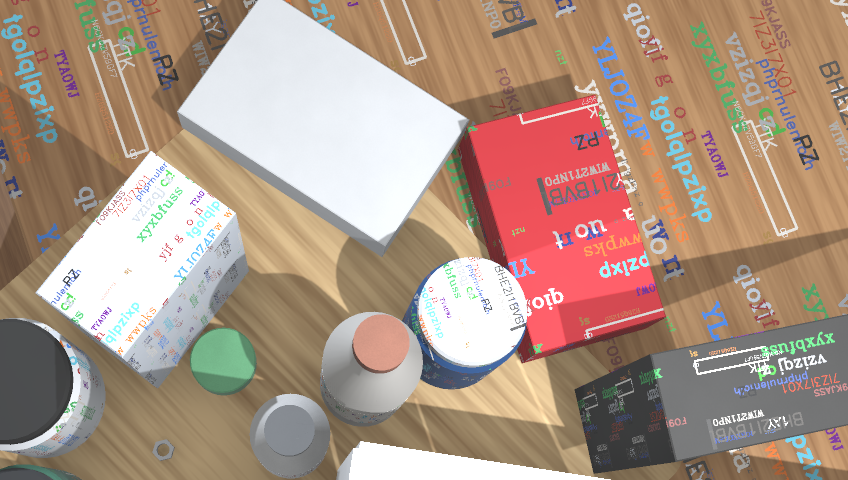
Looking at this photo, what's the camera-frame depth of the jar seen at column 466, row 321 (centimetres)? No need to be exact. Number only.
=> 83
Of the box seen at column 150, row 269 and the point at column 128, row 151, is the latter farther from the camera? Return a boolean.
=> True
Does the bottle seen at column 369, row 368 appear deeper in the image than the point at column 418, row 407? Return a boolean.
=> False
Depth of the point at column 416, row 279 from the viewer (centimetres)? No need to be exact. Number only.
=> 97
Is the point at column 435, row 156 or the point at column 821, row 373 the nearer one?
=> point at column 821, row 373
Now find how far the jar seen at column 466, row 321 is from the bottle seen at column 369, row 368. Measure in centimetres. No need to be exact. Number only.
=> 12
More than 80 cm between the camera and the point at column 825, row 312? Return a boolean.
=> True
